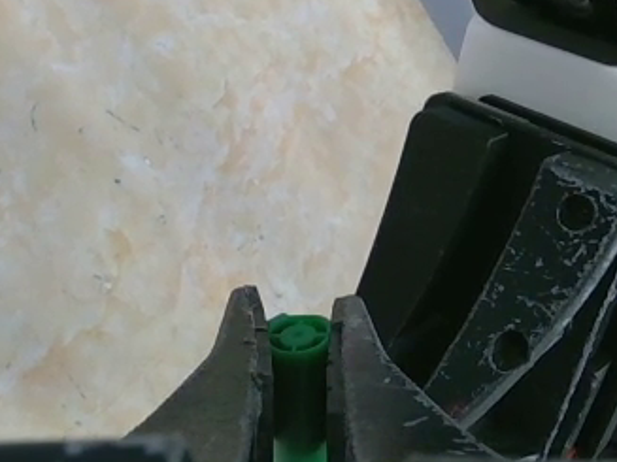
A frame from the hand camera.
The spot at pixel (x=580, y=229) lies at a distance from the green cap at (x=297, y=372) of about 0.085m.
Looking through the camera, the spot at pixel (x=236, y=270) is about 0.476m away.
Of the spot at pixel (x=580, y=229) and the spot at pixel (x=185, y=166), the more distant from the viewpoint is the spot at pixel (x=185, y=166).
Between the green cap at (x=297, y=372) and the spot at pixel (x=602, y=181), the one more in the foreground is the green cap at (x=297, y=372).
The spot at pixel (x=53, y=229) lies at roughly 0.395m from the camera.
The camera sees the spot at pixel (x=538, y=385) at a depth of 0.179m.
